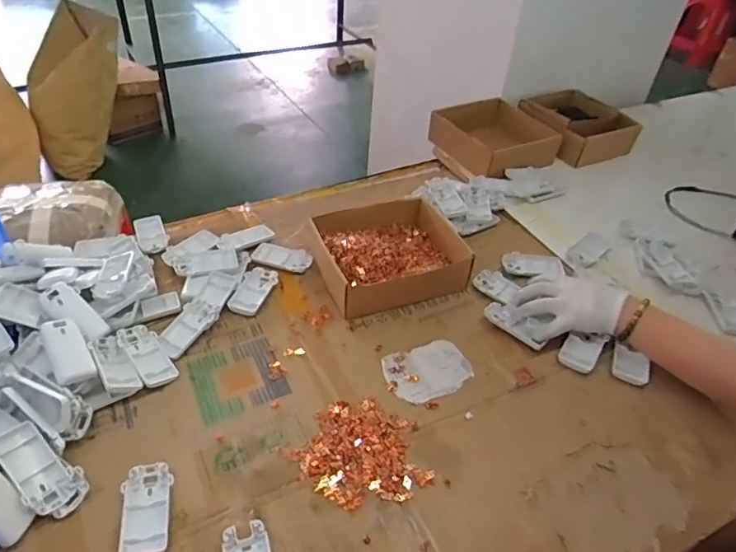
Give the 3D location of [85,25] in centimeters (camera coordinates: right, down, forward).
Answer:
(-105.1, -92.9, 188.9)

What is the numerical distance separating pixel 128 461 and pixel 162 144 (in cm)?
194.5

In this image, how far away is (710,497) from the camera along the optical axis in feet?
1.964

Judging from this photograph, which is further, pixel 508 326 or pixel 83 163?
pixel 83 163

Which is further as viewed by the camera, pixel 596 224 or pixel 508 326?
pixel 596 224

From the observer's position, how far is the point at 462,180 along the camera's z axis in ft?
3.412

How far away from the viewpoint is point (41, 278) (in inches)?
26.31

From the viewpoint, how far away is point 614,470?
61.4 centimetres

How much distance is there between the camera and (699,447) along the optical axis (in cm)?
63.6

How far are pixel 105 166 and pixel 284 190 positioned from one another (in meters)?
0.731

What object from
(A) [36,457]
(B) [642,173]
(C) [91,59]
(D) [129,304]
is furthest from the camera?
(C) [91,59]

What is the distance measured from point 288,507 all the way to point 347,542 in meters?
0.071

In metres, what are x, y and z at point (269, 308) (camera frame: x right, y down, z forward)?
(-0.144, 0.047, 0.751)

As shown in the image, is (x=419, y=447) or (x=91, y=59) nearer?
(x=419, y=447)

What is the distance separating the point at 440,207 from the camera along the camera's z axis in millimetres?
920

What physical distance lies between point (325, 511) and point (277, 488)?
59 millimetres

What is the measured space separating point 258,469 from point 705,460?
0.515m

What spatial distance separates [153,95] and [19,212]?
1200mm

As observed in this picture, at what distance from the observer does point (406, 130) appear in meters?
1.544

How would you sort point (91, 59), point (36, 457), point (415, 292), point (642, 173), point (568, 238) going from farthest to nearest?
1. point (91, 59)
2. point (642, 173)
3. point (568, 238)
4. point (415, 292)
5. point (36, 457)

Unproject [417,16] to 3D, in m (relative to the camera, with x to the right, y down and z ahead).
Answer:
(0.127, -0.674, 1.365)

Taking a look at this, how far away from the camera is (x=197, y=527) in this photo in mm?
530

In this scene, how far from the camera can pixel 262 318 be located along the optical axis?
735mm
